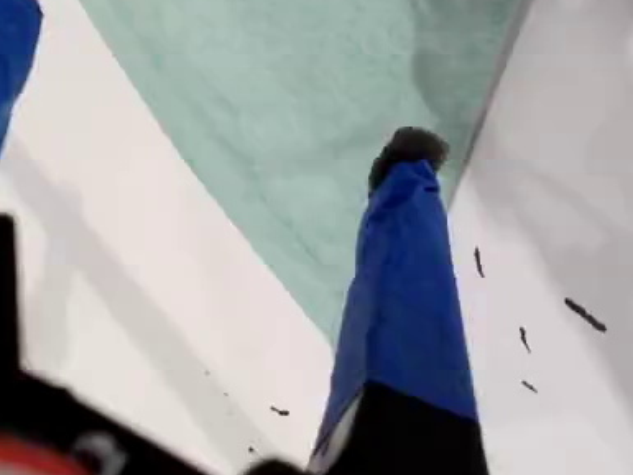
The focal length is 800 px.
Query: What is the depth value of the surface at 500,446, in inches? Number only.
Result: 11.7
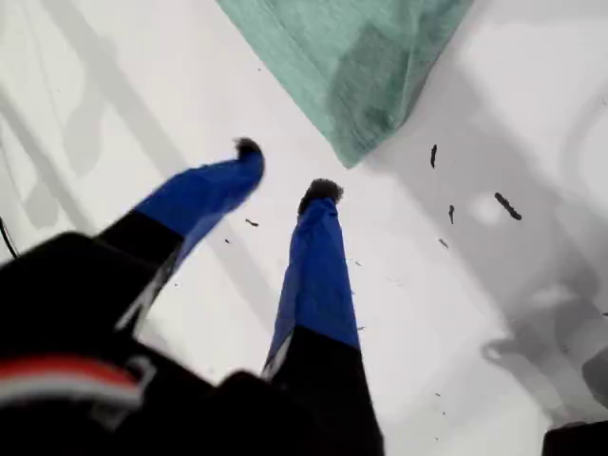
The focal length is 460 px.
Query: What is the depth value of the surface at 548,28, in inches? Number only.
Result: 7.3
